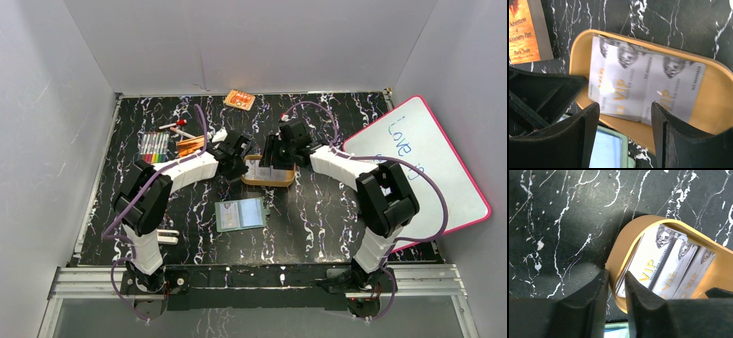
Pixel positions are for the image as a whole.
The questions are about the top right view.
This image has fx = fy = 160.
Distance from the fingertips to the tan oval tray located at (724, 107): 103 mm.
